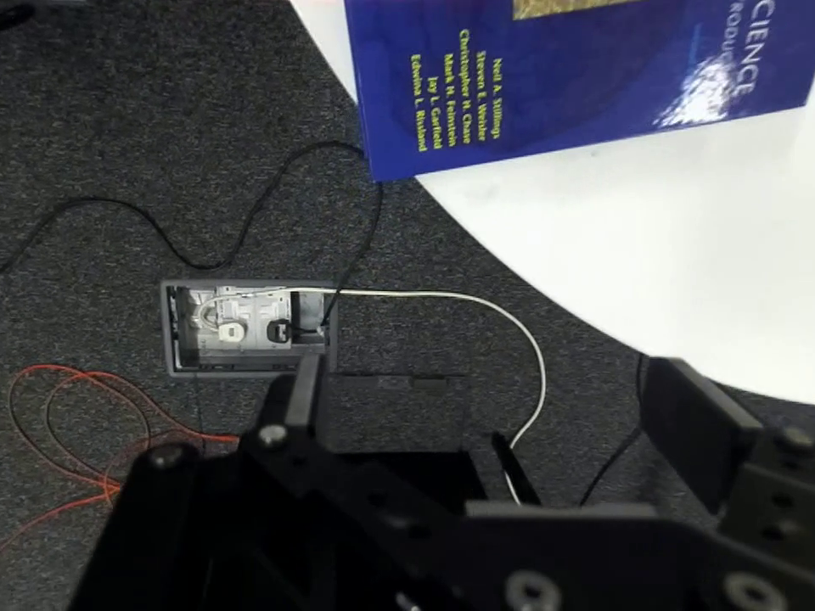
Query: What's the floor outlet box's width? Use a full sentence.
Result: Width-wise, the floor outlet box comes in at 8.0 inches.
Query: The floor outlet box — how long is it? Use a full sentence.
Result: The overall length of the floor outlet box works out to 13.4 inches.
